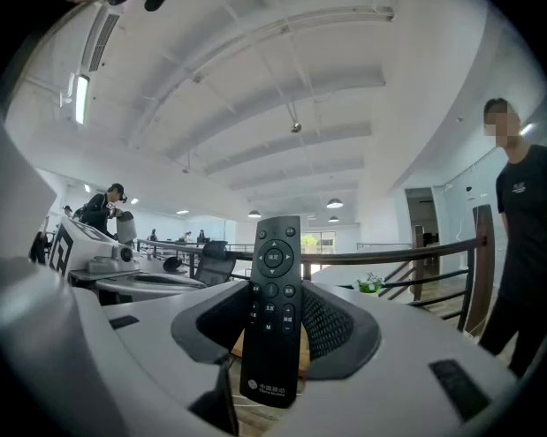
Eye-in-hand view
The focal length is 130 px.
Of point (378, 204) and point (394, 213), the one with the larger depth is point (378, 204).
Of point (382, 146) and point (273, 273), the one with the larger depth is point (382, 146).
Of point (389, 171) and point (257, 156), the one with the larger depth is point (257, 156).
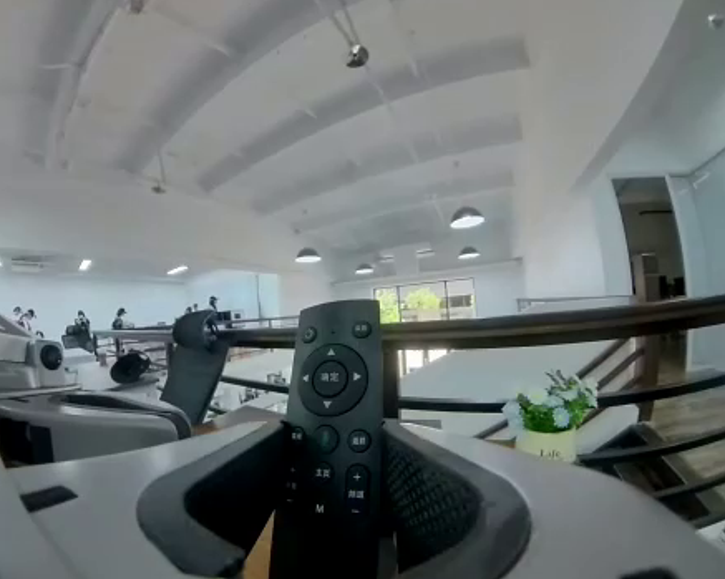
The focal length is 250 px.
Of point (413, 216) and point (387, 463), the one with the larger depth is point (413, 216).
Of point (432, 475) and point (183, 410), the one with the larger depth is point (183, 410).
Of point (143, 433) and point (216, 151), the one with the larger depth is point (216, 151).
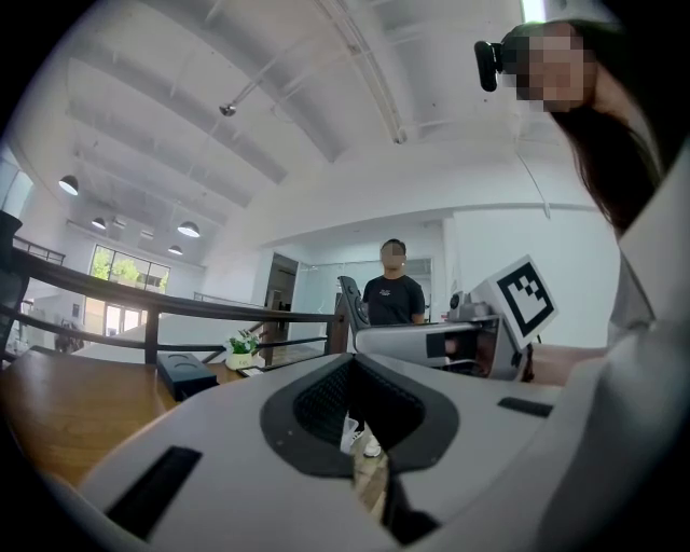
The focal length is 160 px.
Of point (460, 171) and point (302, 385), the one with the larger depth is point (460, 171).
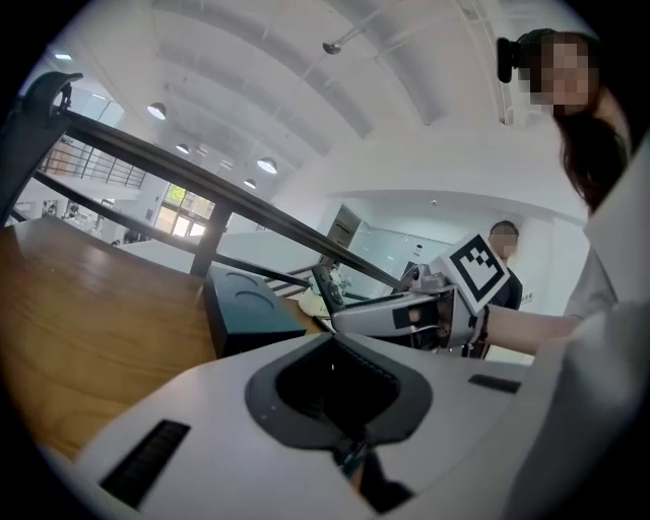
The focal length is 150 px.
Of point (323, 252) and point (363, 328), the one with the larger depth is point (323, 252).
